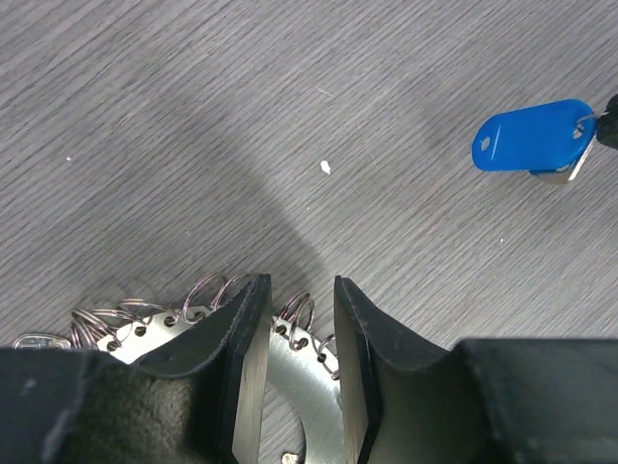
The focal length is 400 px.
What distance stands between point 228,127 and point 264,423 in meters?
0.127

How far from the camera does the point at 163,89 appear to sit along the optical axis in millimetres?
146

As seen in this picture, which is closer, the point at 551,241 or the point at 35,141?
the point at 35,141

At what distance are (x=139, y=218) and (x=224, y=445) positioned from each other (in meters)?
0.104

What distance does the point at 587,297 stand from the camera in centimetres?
21.1

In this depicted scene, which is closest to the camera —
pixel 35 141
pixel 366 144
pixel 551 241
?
pixel 35 141

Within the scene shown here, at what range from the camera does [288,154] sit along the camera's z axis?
161 millimetres

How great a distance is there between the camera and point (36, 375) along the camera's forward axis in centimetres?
3.3

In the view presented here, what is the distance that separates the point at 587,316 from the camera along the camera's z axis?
0.698 ft

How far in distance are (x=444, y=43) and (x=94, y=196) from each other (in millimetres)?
156

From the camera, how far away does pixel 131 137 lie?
146 mm

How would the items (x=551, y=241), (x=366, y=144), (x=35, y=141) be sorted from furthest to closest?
1. (x=551, y=241)
2. (x=366, y=144)
3. (x=35, y=141)

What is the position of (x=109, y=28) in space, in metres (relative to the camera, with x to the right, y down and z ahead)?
(-0.070, -0.072, 0.139)

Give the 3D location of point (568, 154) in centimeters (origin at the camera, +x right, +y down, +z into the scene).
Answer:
(7.7, -2.3, 11.7)

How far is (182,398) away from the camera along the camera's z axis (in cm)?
4.8

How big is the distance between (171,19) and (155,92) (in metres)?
0.027

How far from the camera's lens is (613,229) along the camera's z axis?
20.9 centimetres

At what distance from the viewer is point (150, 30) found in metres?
0.143

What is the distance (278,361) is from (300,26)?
138 mm

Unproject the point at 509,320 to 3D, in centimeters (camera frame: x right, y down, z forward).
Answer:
(10.2, 4.5, 20.0)

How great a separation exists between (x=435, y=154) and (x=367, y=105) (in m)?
0.038

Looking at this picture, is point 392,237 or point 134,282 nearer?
point 134,282

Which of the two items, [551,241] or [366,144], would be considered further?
[551,241]
